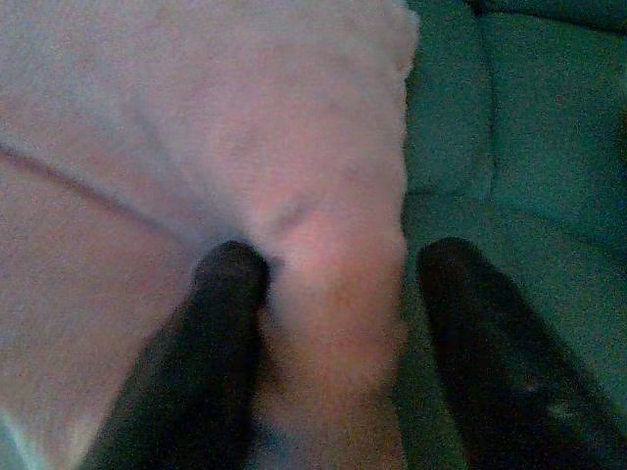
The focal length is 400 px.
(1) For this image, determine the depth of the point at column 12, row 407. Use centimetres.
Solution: Around 6.7 centimetres.
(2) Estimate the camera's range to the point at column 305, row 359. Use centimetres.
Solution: Estimated at 7.3 centimetres.
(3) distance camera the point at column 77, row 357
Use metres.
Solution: Around 0.076 metres.
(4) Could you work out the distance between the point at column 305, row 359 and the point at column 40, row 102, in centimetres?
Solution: I get 8.4 centimetres.
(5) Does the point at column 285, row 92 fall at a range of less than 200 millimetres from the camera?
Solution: Yes
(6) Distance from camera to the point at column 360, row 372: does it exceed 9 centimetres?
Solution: No
